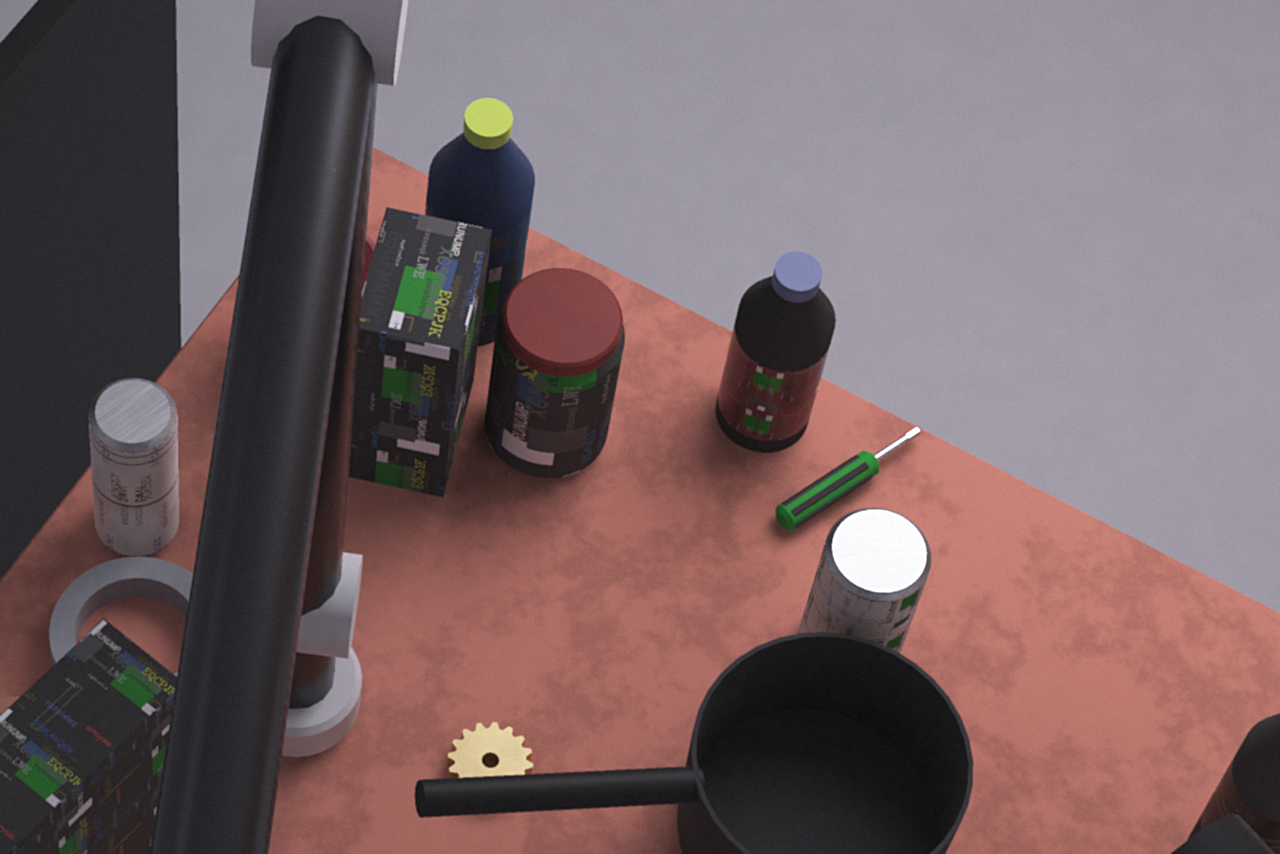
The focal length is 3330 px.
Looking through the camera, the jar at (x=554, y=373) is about 207 centimeters away.
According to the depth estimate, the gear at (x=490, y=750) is 205 centimeters from the camera.
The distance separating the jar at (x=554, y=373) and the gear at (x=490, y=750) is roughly 24 centimeters.
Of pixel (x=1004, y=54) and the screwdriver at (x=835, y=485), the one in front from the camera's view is the screwdriver at (x=835, y=485).
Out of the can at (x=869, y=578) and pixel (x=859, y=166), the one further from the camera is pixel (x=859, y=166).
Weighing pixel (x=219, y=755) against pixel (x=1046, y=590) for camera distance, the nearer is pixel (x=219, y=755).
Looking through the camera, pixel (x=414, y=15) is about 322 centimeters away.
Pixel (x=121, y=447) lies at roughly 200 centimeters from the camera.
